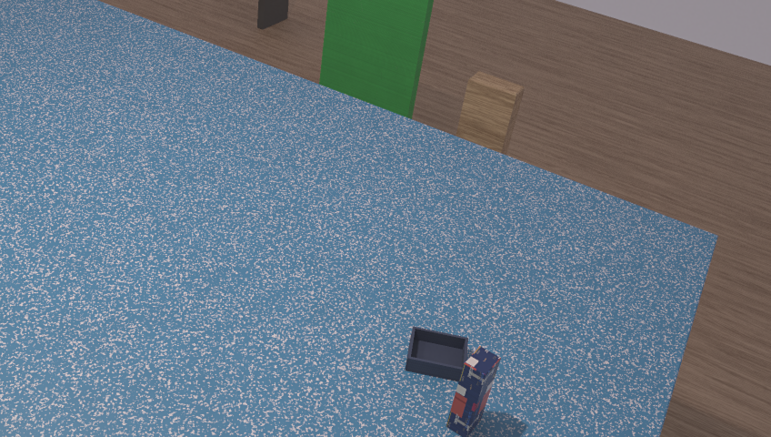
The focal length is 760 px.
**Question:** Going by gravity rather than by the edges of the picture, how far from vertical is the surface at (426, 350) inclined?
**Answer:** 90 deg.

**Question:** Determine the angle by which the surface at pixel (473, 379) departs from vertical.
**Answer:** 0 deg.

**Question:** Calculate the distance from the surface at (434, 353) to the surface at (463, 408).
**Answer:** 0.130 m.

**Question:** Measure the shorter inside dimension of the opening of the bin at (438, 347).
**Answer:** 0.052 m.

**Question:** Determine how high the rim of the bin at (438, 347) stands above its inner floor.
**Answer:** 0.019 m.

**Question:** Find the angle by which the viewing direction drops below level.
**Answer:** 35 deg.

